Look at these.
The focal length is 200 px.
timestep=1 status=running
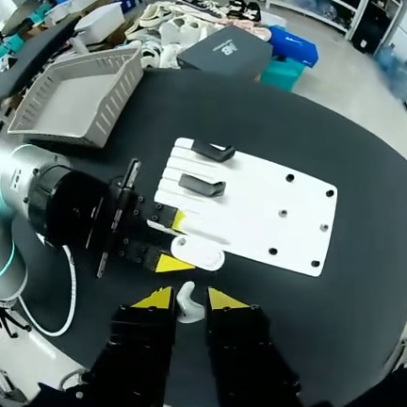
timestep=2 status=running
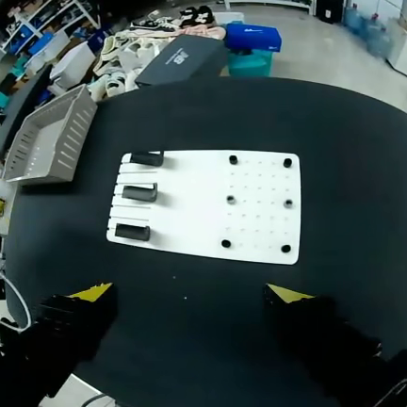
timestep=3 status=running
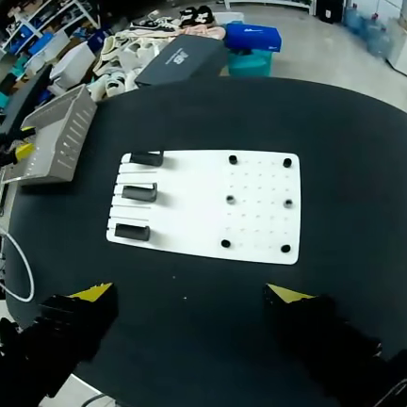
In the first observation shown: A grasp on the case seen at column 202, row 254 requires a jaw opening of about 1.0 inches.
